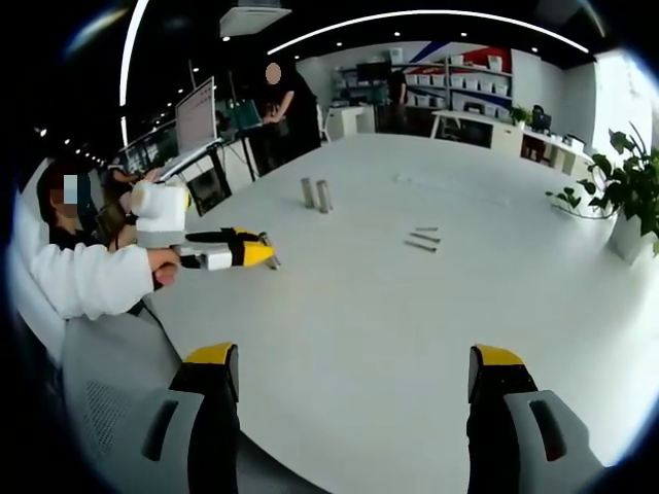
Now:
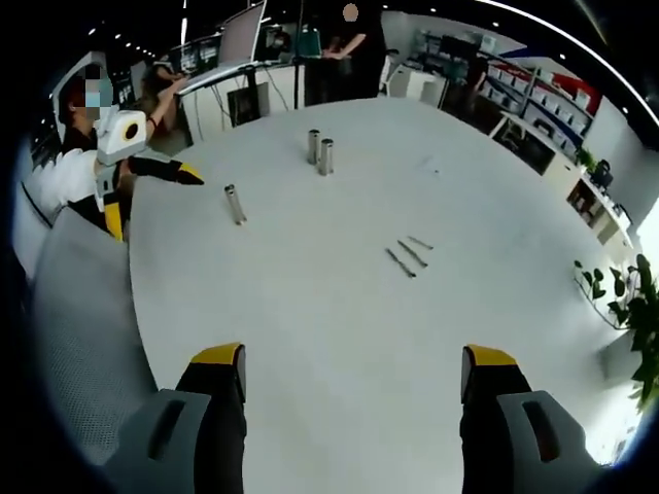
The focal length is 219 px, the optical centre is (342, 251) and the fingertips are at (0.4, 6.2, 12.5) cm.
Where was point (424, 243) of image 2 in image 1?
[429, 228]
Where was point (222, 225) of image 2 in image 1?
[261, 275]
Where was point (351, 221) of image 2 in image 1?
[368, 235]
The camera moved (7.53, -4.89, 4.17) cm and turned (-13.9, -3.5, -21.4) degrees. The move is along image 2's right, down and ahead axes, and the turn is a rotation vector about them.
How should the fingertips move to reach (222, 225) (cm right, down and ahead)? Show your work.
Match in image 1: (261, 275)
Lens distortion: too large to triangulate
Depth by eye ≈ 28.1 cm
Right of the camera ≈ -17.4 cm
Down from the camera ≈ -3.7 cm
Offset = (right, down, depth) - fingertips = (-17.4, -3.7, 28.1) - (0.4, 6.2, 12.5) = (-17.8, -9.9, 15.6) cm
Between the fingers? no
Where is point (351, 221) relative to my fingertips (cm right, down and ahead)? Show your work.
Match in image 1: (368, 235)
Lens distortion: small
Corrected for the turn = (368, 235) rotated by (13.9, 3.5, 21.4) degrees = (397, 194)
Parallax in x = 397 - 351 = 46 px
Pixels from centre = 397 - 342 = 55 px
Depth = (focal length × move right - pixels from centre × move ahead) / parallax = (219 × 7.53 - 55 × 4.17) / 46 = (1649.07 - 229.35) / 46 = 1419.72 / 46 = 30.9 cm
Right of the camera = (x - centre x) × depth / focal length = (351 - 342) × 30.9 / 219 = 1.3 cm
Down from the camera = (y - centre y) × depth / focal length = (221 - 251) × 30.9 / 219 = -4.2 cm
Offset = (right, down, depth) - fingertips = (1.3, -4.2, 30.9) - (0.4, 6.2, 12.5) = (0.9, -10.4, 18.4) cm
Between the fingers? no
